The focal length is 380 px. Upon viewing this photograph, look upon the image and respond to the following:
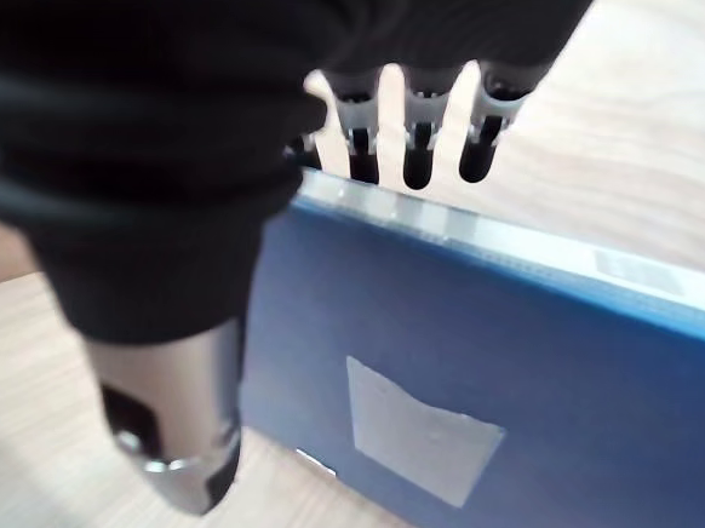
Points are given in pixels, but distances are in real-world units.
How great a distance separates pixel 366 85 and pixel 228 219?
3.47 inches

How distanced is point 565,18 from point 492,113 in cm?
6.0

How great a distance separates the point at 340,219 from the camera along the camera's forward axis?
4.05 inches

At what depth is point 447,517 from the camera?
0.552 ft

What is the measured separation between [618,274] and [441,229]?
1.53 inches

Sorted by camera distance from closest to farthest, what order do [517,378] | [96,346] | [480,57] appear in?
[96,346], [480,57], [517,378]

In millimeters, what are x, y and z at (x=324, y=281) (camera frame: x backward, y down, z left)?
(-120, 6, 9)

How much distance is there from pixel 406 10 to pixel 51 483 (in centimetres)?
31.5

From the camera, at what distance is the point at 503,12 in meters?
0.069

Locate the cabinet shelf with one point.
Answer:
[657,137]

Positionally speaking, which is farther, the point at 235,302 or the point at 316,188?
the point at 316,188

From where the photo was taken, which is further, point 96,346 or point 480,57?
point 480,57

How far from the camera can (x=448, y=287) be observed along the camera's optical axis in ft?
0.319

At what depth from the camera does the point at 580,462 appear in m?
0.109

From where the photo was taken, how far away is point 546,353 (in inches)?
3.70

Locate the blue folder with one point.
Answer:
(522,379)

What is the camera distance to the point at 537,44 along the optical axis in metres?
0.079

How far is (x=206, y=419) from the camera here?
6.8 cm

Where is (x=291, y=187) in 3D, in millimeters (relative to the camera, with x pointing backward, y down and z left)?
(-62, -12, 10)
